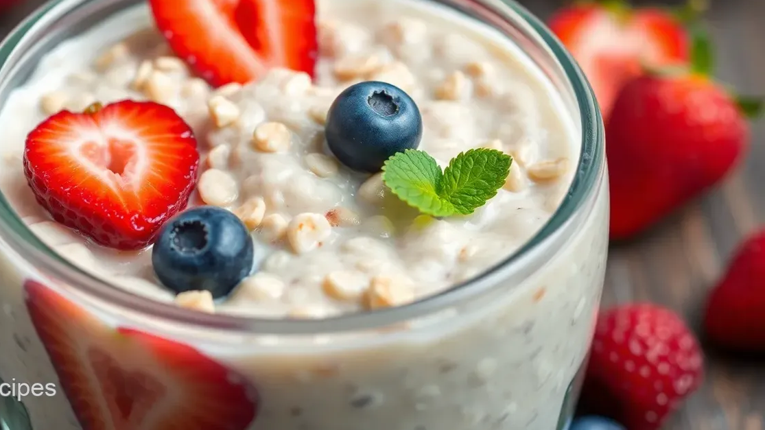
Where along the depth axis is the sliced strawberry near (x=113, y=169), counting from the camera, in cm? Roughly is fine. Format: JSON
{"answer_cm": 26}
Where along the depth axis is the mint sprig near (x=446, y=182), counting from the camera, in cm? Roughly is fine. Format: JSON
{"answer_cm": 25}
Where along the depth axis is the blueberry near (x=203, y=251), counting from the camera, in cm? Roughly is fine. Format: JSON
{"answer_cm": 23}
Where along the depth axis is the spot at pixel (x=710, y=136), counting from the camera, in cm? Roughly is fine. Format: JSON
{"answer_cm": 36}
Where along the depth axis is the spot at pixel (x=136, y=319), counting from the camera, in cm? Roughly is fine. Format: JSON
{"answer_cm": 23}
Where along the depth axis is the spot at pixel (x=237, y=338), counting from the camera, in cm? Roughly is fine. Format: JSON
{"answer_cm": 22}
